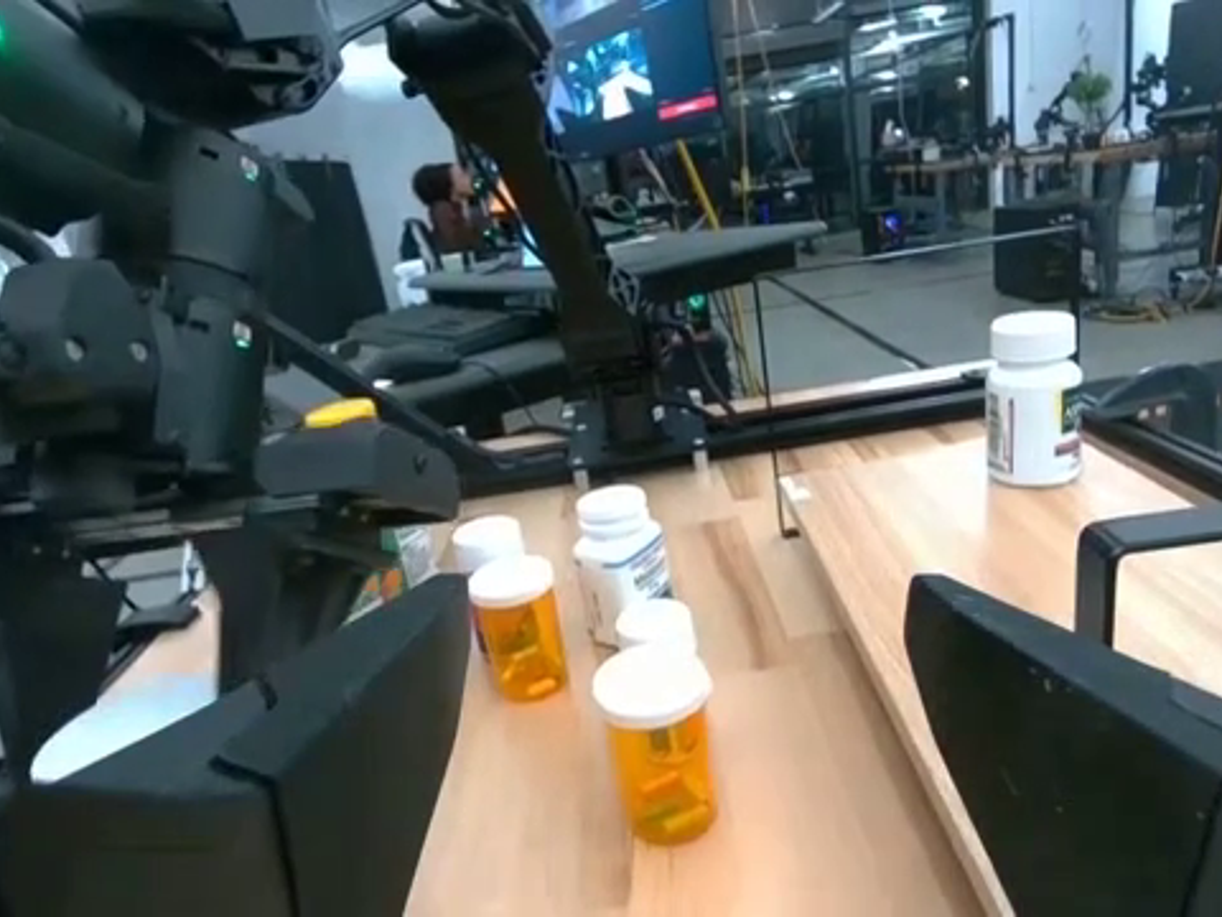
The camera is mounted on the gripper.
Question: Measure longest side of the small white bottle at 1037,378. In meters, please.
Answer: 0.099 m

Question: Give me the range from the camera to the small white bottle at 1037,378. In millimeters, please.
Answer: 453 mm

